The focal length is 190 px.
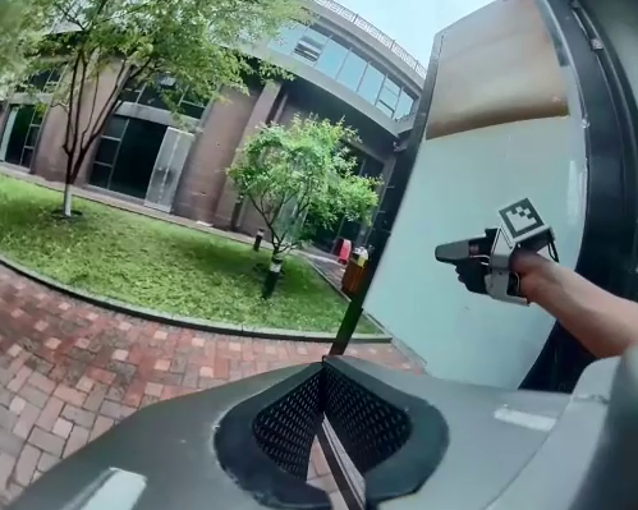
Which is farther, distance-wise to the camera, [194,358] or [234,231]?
[234,231]

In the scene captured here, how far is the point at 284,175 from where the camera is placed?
251.9 cm

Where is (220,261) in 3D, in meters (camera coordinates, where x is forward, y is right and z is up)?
(2.881, -1.574, -0.101)

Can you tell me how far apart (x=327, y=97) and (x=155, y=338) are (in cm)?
758.9

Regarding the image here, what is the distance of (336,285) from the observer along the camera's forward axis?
12.562 feet

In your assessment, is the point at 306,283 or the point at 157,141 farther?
the point at 157,141

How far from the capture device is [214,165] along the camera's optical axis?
5.188m

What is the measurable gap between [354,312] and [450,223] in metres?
0.539

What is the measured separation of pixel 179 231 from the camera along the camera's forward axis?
11.726 feet

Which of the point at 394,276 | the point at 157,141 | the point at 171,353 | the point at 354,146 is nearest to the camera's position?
the point at 394,276

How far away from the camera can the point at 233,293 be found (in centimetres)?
209.4

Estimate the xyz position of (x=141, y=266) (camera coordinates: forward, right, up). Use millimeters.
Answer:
(1742, -2039, -129)

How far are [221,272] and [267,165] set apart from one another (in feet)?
5.485

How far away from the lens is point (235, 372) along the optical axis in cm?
110.1

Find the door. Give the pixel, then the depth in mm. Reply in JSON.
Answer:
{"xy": [467, 170], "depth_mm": 499}

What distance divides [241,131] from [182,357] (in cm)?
629.7

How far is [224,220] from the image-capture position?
5.534 metres

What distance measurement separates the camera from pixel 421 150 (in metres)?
0.700
